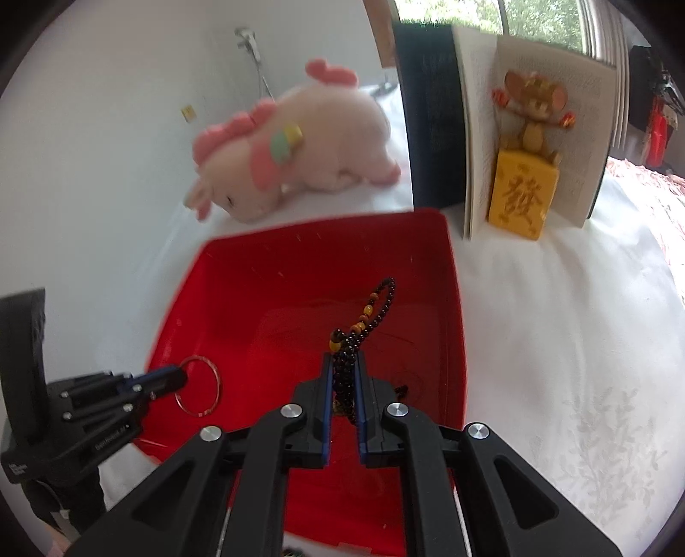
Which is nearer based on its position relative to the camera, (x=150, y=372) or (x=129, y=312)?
(x=150, y=372)

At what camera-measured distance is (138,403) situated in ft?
0.396

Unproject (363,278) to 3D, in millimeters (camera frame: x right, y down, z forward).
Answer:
(22, -14, 256)

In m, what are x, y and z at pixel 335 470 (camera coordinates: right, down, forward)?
(-0.004, 0.133, 0.164)

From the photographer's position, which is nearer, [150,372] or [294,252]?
[150,372]

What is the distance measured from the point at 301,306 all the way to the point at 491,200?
0.773 ft

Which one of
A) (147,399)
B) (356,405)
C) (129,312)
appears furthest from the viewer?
(129,312)

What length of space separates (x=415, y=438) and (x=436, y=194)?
25.8 centimetres

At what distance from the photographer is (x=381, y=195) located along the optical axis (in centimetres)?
33.0

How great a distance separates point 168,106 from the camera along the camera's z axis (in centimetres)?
87.1

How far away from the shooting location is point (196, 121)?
1.072 metres

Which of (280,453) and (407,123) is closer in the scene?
(280,453)

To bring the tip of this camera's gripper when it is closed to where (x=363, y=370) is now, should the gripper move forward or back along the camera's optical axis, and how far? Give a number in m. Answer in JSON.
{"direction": "back", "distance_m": 0.026}

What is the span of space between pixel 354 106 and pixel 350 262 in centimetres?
19.6

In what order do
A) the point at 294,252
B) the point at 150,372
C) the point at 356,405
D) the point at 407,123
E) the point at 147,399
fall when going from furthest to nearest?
1. the point at 294,252
2. the point at 407,123
3. the point at 150,372
4. the point at 147,399
5. the point at 356,405

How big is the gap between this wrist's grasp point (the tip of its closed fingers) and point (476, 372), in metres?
0.114

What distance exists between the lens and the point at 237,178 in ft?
0.971

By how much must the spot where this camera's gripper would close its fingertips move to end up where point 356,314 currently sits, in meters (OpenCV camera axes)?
(0.013, -0.016, 0.107)

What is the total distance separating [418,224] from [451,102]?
128 mm

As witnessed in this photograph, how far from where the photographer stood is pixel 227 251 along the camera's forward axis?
0.893 feet

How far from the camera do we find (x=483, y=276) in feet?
0.718

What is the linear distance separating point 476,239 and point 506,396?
161 mm

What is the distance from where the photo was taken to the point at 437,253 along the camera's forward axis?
8.19 inches

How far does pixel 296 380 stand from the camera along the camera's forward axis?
215mm

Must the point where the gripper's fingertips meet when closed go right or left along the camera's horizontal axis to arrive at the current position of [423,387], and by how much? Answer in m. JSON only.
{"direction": "right", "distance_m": 0.061}

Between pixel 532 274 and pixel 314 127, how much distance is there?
0.937 ft

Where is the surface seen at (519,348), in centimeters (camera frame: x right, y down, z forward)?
(14.3, 4.5, 17.2)
